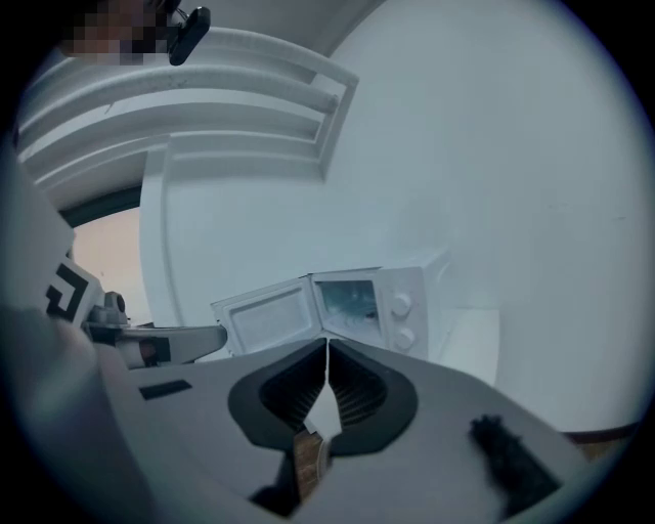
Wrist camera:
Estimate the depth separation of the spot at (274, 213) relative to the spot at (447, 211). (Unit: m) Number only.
0.330

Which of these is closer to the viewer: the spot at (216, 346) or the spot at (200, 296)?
spot at (216, 346)

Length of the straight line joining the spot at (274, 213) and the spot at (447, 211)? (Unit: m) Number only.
0.802

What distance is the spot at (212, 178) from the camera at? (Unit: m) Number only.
0.622

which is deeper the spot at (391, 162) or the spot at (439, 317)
spot at (391, 162)

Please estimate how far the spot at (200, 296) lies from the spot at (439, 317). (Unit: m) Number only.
0.847

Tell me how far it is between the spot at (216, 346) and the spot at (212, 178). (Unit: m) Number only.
0.873

